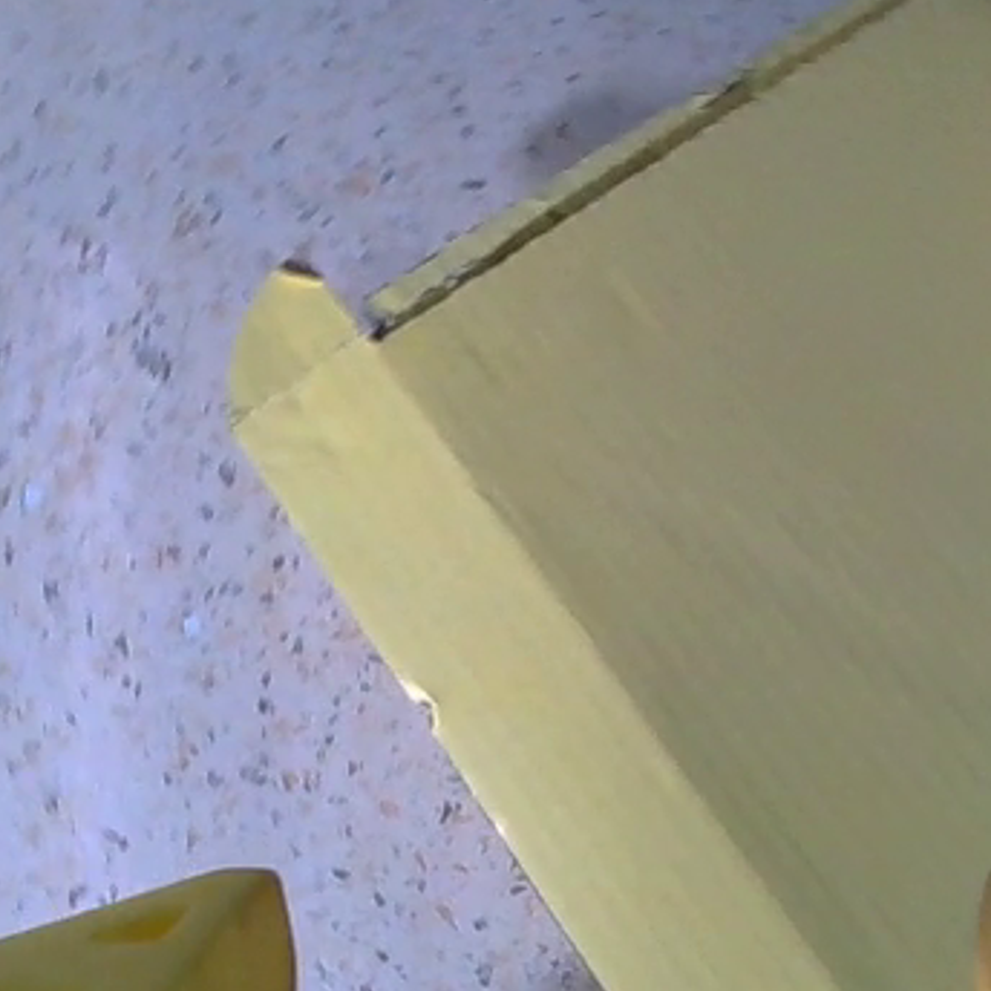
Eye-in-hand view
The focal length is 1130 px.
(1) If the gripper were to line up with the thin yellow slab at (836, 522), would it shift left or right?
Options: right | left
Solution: right
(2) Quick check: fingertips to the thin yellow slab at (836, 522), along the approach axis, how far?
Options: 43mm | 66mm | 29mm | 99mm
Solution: 99mm
